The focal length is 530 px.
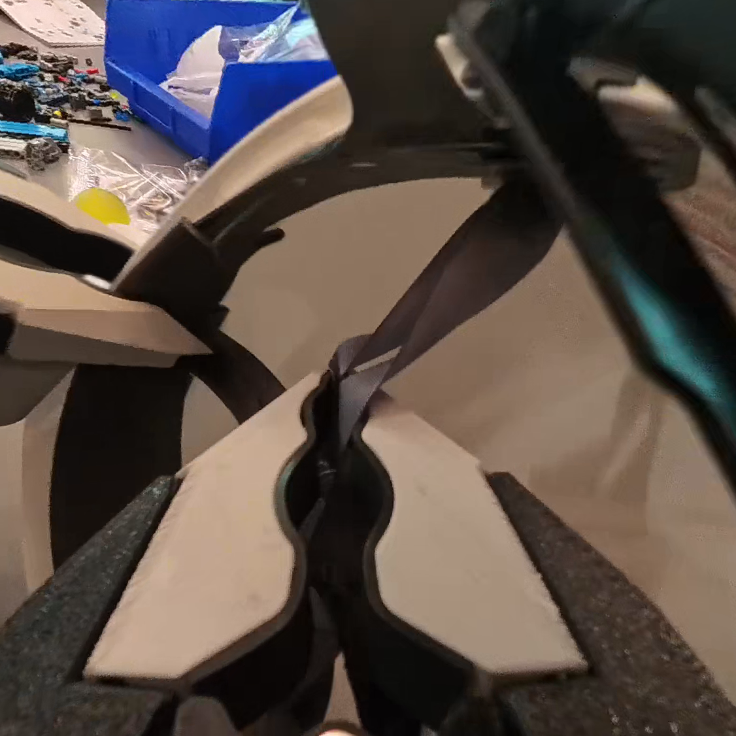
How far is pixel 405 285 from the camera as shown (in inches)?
7.17

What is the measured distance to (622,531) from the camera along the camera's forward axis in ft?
0.596

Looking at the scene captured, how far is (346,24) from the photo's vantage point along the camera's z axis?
97mm

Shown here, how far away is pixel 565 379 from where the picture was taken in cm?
18.5

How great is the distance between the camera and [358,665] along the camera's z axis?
0.156 meters

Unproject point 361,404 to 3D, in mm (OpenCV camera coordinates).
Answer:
(-2, 9, 115)

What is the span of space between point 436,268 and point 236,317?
93 mm

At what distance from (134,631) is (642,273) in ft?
0.252

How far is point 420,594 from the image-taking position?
70mm

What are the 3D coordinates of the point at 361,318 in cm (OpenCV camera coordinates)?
(-0.3, -1.6, 19.3)

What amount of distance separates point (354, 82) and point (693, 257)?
7.3cm

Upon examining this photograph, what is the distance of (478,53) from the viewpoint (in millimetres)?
85

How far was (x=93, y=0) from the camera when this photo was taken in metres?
0.948
